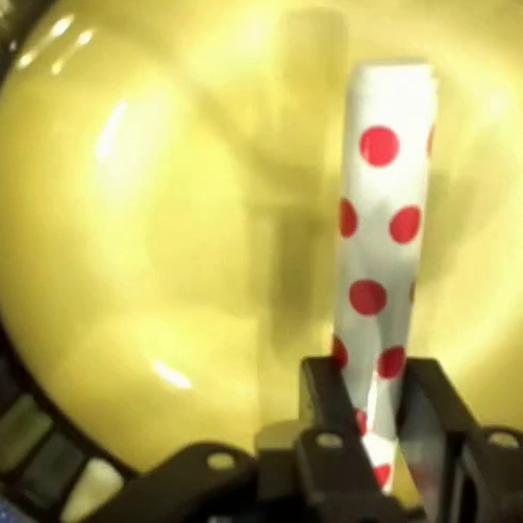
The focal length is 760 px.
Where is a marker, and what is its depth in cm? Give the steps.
Pixel: (370, 254)
Edge pixels: (338, 269), (414, 277)
Size in the image = √((414 - 338)² + (277 - 269)²) = 76 px
Physical size ≈ 1.6 cm
Distance = focal length · physical size / size in the image = 760 · 1.6 / 76 = 16.0 cm
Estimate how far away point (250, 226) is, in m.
0.192
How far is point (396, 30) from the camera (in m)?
0.171
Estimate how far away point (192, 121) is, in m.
0.177
